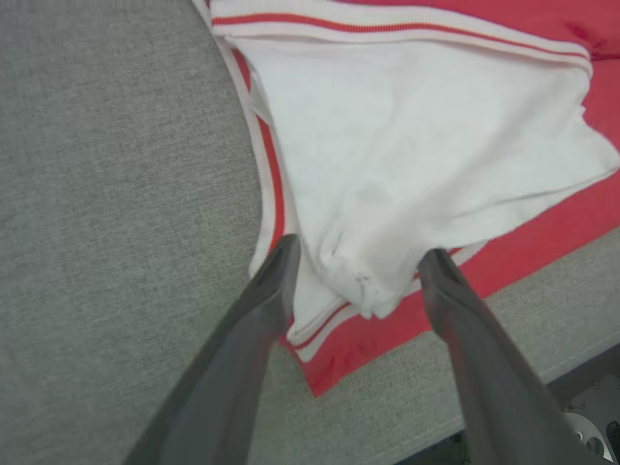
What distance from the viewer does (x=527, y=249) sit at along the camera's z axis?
0.422 ft

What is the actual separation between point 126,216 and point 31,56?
0.244 feet

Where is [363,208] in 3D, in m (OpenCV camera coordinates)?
(0.021, -0.009, 0.120)

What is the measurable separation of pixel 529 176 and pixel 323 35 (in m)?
0.104

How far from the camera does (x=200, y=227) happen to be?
12.3 centimetres

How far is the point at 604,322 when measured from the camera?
0.428 feet

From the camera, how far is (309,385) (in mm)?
122

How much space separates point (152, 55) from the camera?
12.8cm

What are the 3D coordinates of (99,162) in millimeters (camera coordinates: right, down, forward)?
(-77, -26, 122)

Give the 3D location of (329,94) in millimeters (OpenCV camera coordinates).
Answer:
(8, -55, 122)

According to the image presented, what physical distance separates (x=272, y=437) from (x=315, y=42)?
6.09 inches

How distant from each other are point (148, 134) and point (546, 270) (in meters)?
0.176

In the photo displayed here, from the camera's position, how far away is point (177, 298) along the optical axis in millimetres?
121

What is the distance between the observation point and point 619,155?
12.4 cm

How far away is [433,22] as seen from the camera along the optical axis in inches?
4.89

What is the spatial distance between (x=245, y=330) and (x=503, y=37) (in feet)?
0.512

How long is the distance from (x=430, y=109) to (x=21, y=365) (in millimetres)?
178

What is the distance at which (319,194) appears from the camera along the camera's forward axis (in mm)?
120
